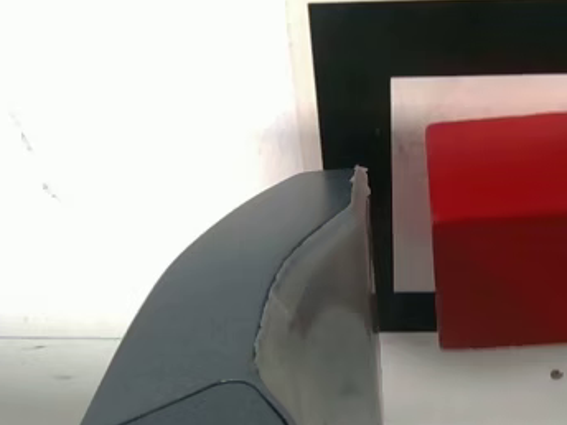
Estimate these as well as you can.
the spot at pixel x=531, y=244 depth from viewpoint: 5 inches
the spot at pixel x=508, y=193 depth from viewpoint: 5 inches
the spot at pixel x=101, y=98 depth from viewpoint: 7 inches
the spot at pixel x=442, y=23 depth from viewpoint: 6 inches
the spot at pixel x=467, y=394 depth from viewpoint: 9 inches
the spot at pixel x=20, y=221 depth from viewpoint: 8 inches
